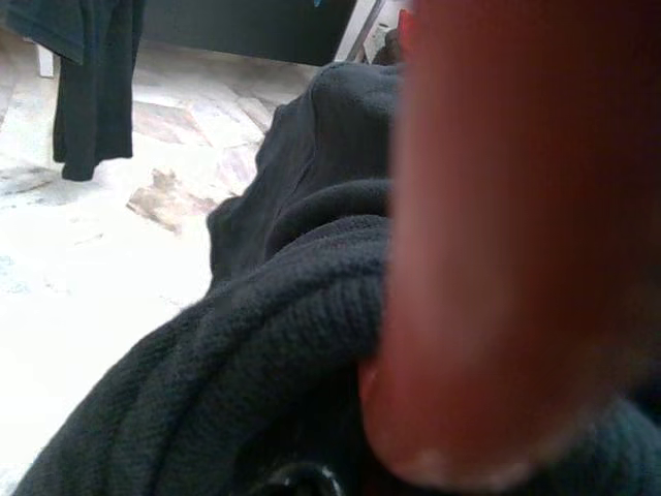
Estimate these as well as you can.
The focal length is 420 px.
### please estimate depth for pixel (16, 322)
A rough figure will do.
I'd say 78 cm.

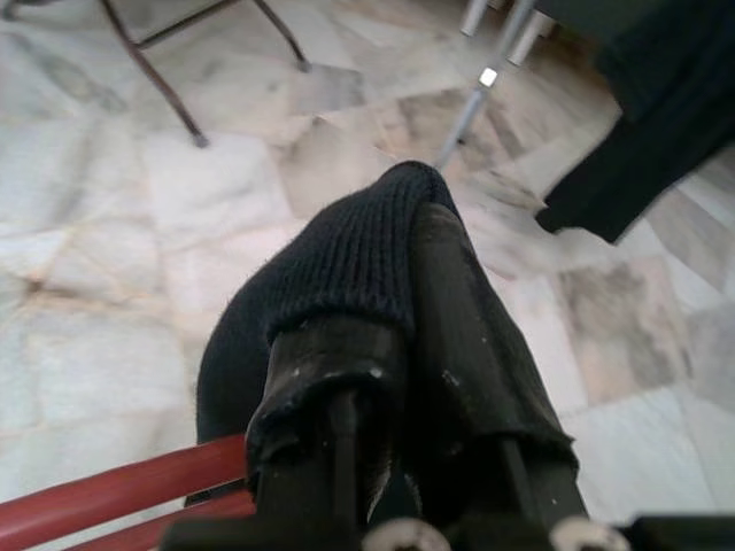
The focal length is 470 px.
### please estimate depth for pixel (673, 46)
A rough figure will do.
I'd say 58 cm.

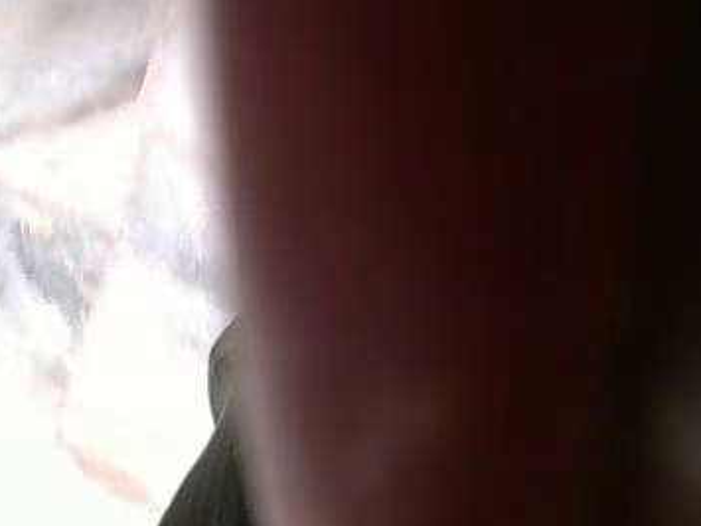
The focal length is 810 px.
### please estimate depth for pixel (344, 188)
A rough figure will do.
I'd say 8 cm.

